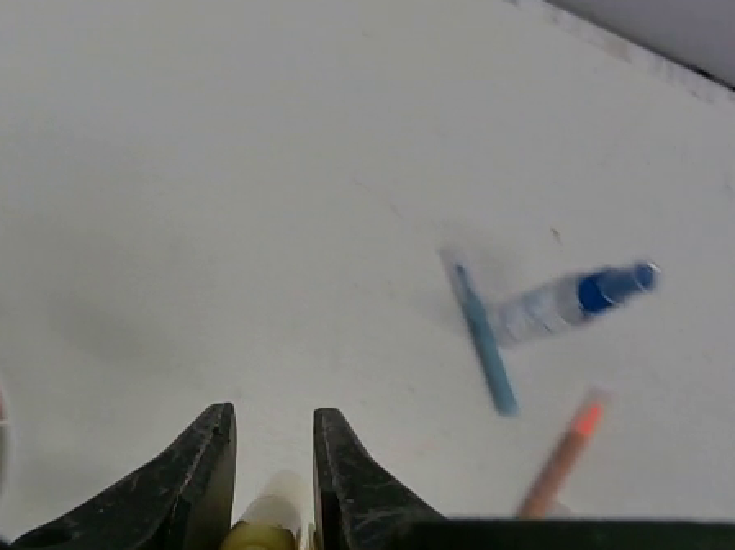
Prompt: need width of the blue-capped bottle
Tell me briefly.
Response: About 2.8 centimeters, judging by the image.

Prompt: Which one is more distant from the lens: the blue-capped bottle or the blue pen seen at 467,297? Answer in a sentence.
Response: It would be the blue pen.

